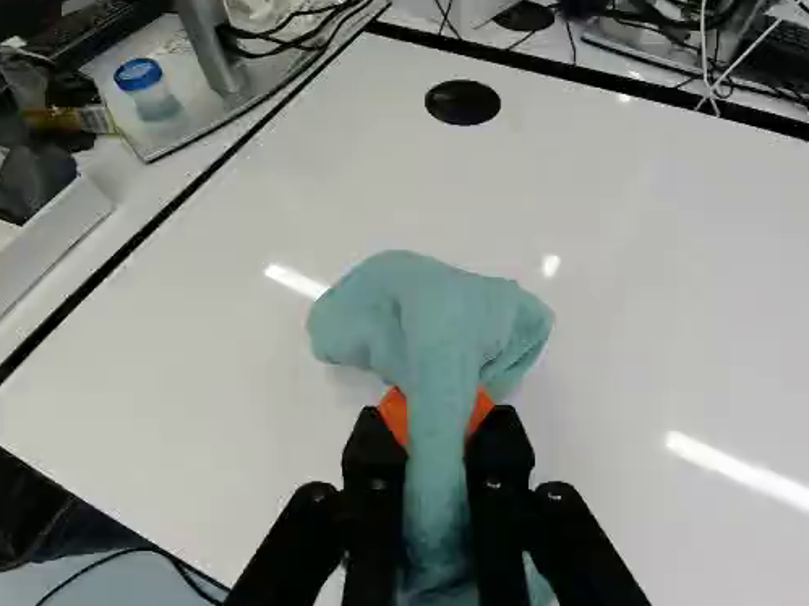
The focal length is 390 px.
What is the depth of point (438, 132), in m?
0.425
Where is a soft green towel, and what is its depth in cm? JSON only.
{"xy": [438, 329], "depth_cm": 13.9}
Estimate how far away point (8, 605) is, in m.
0.827
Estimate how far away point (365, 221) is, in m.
0.363
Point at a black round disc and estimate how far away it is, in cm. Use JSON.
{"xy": [459, 102], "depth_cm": 44.9}
